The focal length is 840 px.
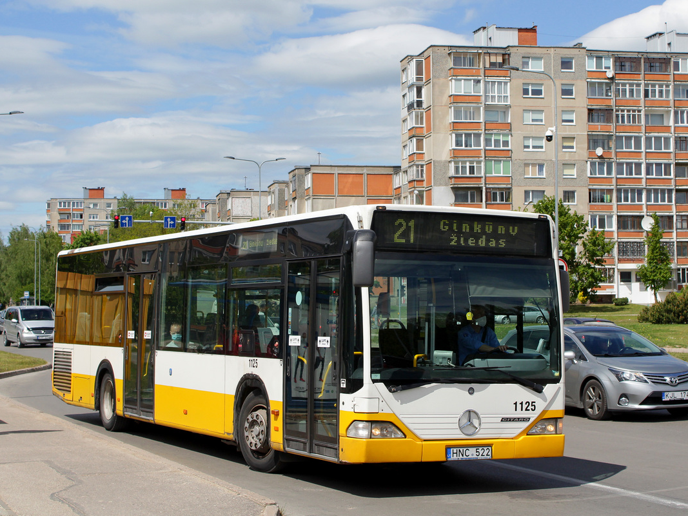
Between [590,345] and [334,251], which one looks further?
[590,345]

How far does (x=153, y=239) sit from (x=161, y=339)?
5.22 feet

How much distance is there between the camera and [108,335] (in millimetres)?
13807

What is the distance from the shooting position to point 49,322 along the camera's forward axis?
41860 millimetres

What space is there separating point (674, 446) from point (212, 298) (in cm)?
647

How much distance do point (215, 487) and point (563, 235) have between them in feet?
236

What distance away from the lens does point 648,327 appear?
41.9 metres

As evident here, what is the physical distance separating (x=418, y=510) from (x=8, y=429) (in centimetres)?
702

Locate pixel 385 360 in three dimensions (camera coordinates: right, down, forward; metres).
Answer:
(0.38, 0.96, 7.87)

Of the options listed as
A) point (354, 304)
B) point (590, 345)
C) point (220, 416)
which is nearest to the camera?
point (354, 304)

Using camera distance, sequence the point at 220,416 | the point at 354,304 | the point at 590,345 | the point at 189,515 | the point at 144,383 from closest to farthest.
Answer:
1. the point at 189,515
2. the point at 354,304
3. the point at 220,416
4. the point at 144,383
5. the point at 590,345

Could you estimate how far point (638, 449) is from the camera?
440 inches

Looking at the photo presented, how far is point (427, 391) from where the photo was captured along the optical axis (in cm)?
797

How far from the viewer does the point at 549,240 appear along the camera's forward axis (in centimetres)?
896

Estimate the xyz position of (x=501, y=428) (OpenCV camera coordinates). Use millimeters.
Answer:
(1538, 1668, 8261)

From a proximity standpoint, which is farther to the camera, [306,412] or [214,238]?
[214,238]

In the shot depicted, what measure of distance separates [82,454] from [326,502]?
3374 millimetres

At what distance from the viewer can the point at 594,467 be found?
9.80 meters

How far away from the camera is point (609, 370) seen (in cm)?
1395

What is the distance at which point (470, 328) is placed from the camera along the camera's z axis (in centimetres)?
811

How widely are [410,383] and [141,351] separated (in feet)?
19.6

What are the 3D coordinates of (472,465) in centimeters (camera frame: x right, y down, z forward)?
(157, 252, 1025)
